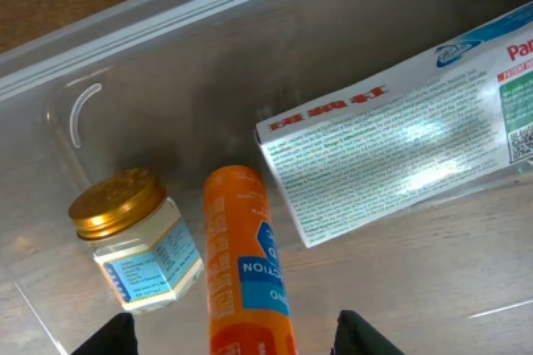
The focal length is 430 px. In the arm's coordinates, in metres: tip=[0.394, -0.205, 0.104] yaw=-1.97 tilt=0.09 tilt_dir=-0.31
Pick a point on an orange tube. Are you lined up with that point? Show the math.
Orange tube: at (231, 195)
Spot straight below the gripper: (239, 203)
Offset right in the image ≈ -0.004 m
Offset up in the image ≈ 0.001 m
Image right, in the arm's axes = (cos(yaw), sin(yaw)) = (cos(-1.97), sin(-1.97)) = (-0.389, -0.921)
Image up, in the arm's axes = (-sin(yaw), cos(yaw)) = (0.921, -0.389)
Move = offset right × image right + offset up × image up = -0.004 × (-0.389, -0.921) + 0.001 × (0.921, -0.389) = (0.002, 0.003) m
Goal = tip + move = (0.394, -0.205) + (0.002, 0.003) = (0.396, -0.202) m
Distance to move = √(0.002² + 0.003²) = 0.004 m
Lined up (within 0.02 m)? 0.004 < 0.02, so yes
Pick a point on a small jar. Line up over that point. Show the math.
Small jar: at (123, 214)
Spot straight below the gripper: (239, 203)
Offset right in the image ≈ -0.044 m
Offset up in the image ≈ -0.003 m
Image right, in the arm's axes = (cos(yaw), sin(yaw)) = (cos(-1.97), sin(-1.97)) = (-0.389, -0.921)
Image up, in the arm's axes = (-sin(yaw), cos(yaw)) = (0.921, -0.389)
Move = offset right × image right + offset up × image up = -0.044 × (-0.389, -0.921) + (-0.003) × (0.921, -0.389) = (0.014, 0.042) m
Goal = tip + move = (0.394, -0.205) + (0.014, 0.042) = (0.408, -0.163) m
Distance to move = √(0.014² + 0.042²) = 0.044 m
Lined up before the move (within 0.02 m)? 0.044 ≥ 0.02, so no
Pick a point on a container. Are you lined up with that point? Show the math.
Container: at (504, 279)
Spot straight below the gripper: (239, 203)
Offset right in the image ≈ 0.139 m
Offset up in the image ≈ -0.060 m
Image right, in the arm's axes = (cos(yaw), sin(yaw)) = (cos(-1.97), sin(-1.97)) = (-0.389, -0.921)
Image up, in the arm's axes = (-sin(yaw), cos(yaw)) = (0.921, -0.389)
Move = offset right × image right + offset up × image up = 0.139 × (-0.389, -0.921) + (-0.060) × (0.921, -0.389) = (-0.109, -0.105) m
Goal = tip + move = (0.394, -0.205) + (-0.109, -0.105) = (0.285, -0.310) m
Distance to move = √((-0.109)² + (-0.105)²) = 0.151 m
Lined up (within 0.02 m)? 0.151 ≥ 0.02, so no
